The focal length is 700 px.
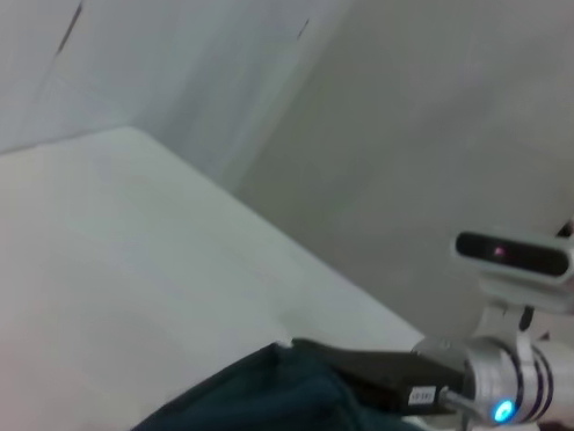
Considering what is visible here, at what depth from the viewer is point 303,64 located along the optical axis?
4.920 feet

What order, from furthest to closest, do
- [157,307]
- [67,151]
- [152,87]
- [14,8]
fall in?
[152,87]
[67,151]
[157,307]
[14,8]

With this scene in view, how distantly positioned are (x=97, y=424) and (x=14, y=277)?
13.2cm

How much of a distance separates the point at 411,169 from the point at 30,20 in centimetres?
129.2

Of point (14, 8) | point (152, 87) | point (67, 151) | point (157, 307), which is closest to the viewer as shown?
point (14, 8)

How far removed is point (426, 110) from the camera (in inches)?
65.55

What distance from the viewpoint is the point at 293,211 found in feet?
5.925

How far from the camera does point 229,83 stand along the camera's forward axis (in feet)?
3.580

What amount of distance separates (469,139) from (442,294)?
39.7cm

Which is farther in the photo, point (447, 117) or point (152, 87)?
point (447, 117)

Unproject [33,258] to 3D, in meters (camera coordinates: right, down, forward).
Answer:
(-0.191, 0.033, 0.527)

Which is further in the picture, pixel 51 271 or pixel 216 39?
pixel 216 39

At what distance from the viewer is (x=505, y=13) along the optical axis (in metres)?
1.570

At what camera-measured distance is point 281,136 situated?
175.3cm

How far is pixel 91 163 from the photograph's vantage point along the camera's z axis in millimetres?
701

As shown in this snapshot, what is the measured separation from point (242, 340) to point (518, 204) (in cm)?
123.2

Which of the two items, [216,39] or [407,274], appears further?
[407,274]

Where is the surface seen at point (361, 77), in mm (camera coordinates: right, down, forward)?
(175, -328, 1671)

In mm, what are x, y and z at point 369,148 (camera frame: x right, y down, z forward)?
(199, -162, 1718)

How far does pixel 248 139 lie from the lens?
1517 mm

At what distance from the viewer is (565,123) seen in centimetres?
161.4

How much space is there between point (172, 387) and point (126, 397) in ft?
0.138

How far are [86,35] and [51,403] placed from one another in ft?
1.066
